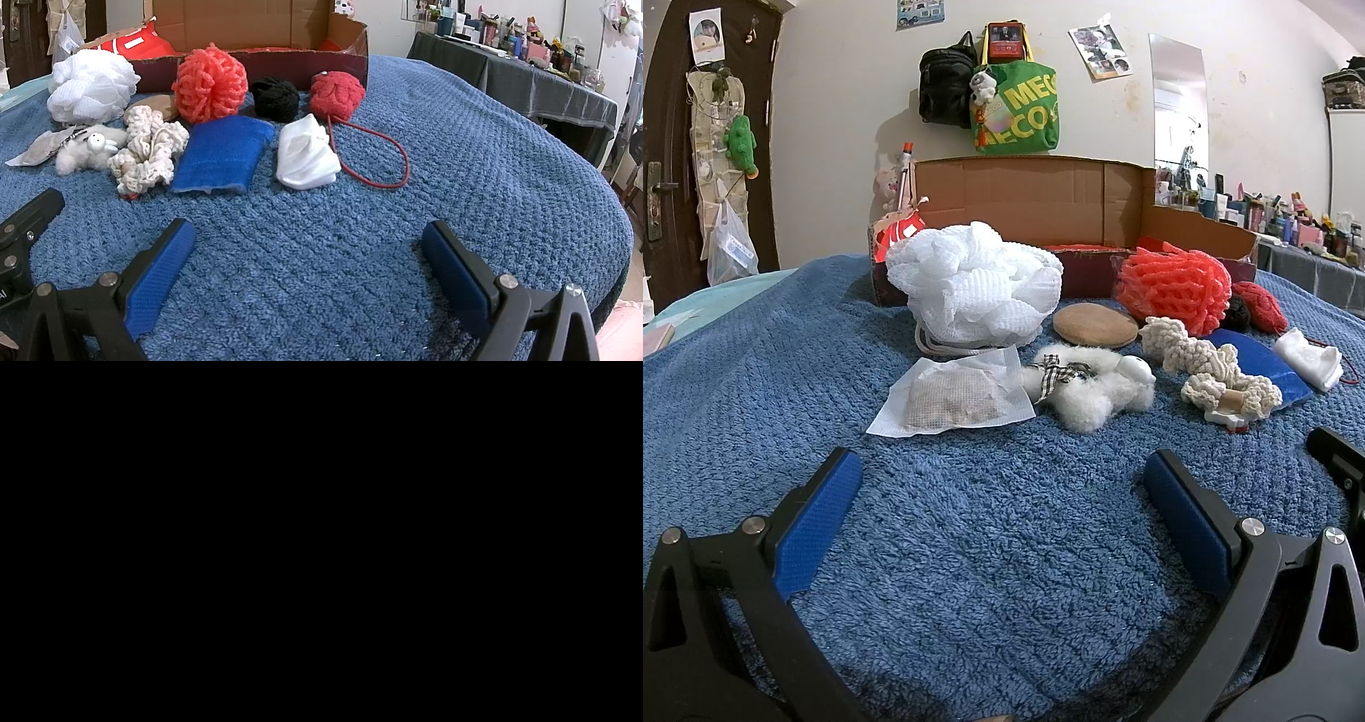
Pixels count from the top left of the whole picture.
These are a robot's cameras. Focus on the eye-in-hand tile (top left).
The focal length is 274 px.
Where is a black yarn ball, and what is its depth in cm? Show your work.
Position in the image: (276, 99)
Opposite edges: (253, 97), (299, 103)
Size in the image = √((299 − 253)² + (103 − 97)²) = 46 px
Real size ≈ 3.7 cm
Depth = focal length × real size ÷ size in the image = 274 × 3.7 ÷ 46 = 22.0 cm
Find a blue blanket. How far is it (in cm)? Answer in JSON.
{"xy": [441, 147], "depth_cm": 18.0}
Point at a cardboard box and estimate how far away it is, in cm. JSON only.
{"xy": [241, 13], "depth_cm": 45.8}
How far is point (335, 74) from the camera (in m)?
0.232
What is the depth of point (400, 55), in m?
1.387
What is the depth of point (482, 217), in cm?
11.6
